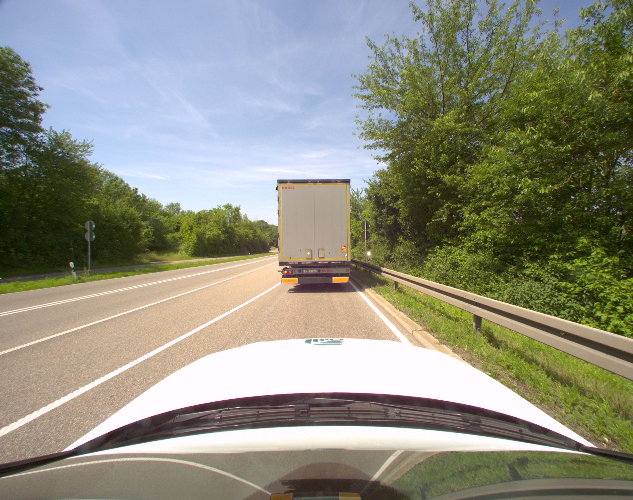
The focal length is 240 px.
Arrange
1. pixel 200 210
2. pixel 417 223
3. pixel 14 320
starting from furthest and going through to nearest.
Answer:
1. pixel 200 210
2. pixel 417 223
3. pixel 14 320

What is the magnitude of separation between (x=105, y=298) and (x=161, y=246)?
45302mm

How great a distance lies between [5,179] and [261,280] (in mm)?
20044

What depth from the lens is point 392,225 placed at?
15.5 meters

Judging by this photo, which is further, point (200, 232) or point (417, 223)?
point (200, 232)

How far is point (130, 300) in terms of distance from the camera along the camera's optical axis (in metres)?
7.42

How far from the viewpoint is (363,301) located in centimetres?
695

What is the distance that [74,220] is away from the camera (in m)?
20.2

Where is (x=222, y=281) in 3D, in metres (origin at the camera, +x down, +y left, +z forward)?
(1.60, 4.78, 11.54)

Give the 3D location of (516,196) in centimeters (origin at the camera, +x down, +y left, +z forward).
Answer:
(-119, -447, 541)

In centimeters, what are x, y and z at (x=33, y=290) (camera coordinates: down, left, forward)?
(171, 1177, 970)

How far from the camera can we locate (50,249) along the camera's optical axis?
60.9 feet

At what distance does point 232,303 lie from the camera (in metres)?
6.89

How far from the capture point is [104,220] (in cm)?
2427

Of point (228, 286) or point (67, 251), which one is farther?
point (67, 251)

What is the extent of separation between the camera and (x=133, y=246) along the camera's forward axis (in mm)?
27361

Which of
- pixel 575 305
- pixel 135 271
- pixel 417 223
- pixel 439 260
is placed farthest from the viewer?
pixel 135 271

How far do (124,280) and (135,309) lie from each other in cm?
876

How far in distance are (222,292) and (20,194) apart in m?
19.7

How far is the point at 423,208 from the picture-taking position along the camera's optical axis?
12971mm

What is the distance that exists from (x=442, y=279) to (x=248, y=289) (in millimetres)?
7498

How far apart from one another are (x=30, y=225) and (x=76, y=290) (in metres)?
16.9

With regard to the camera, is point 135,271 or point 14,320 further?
point 135,271
